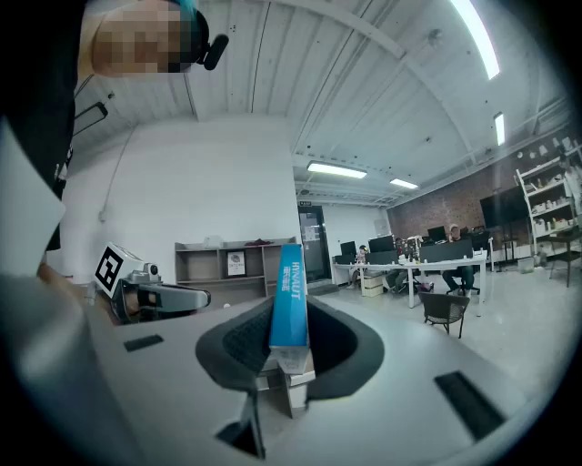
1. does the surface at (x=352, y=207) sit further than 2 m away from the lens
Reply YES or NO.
YES
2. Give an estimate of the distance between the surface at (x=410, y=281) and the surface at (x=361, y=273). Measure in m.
~1.21 m
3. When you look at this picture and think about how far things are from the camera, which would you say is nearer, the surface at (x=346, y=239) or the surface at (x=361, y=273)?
the surface at (x=361, y=273)
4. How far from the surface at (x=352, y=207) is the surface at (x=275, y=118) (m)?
~4.10 m
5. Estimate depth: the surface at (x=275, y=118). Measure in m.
~1.40 m
